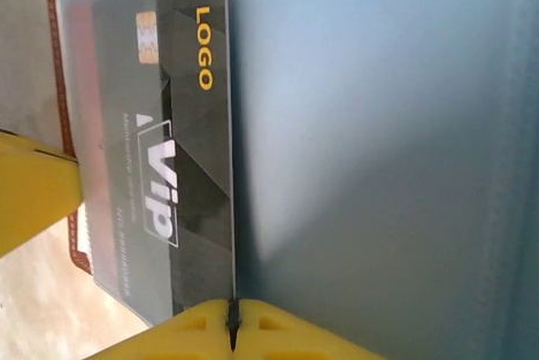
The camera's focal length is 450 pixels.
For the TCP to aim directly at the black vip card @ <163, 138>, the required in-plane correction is 2 centimeters to the left and 3 centimeters up.
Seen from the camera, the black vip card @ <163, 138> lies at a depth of 10 centimeters.
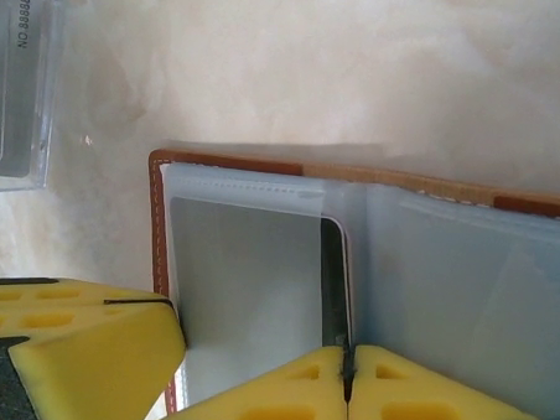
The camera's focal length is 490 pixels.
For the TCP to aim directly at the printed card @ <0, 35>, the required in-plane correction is 12 centimeters to the left and 5 centimeters up.
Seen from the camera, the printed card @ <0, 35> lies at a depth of 16 centimeters.
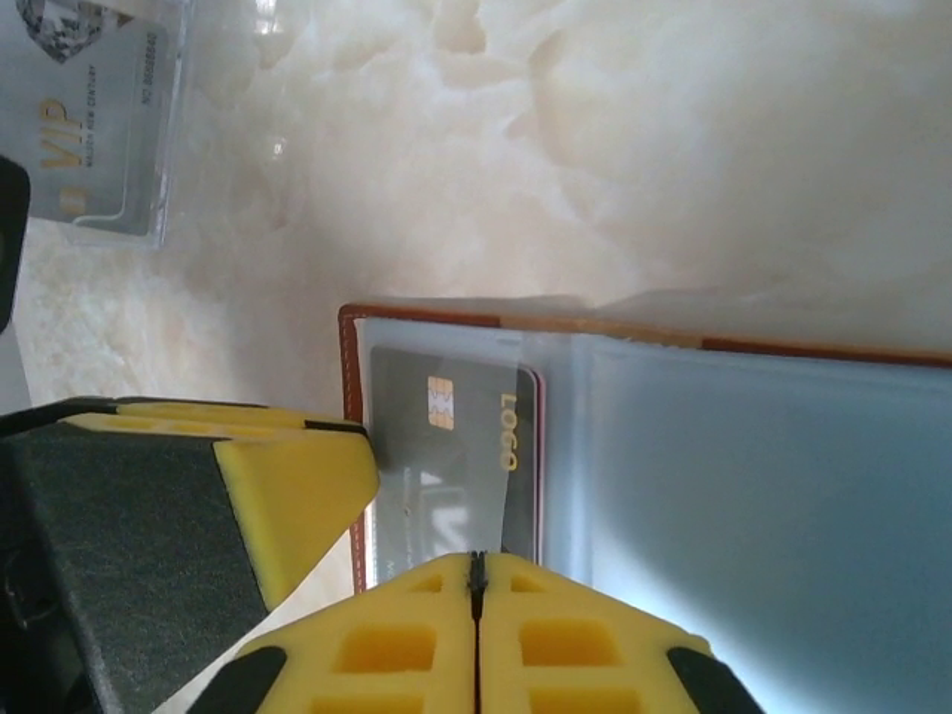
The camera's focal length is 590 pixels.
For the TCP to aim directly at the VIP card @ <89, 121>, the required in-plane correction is 14 centimeters to the left and 6 centimeters up.
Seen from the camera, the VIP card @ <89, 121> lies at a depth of 21 centimeters.
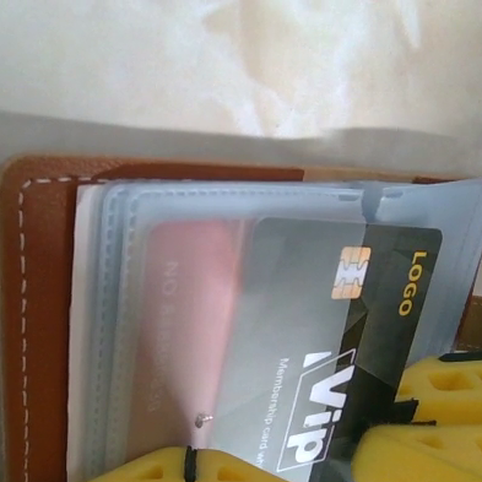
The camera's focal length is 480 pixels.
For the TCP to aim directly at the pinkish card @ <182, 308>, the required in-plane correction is 0 centimeters to the left and 4 centimeters up.
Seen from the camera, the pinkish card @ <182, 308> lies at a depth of 8 centimeters.
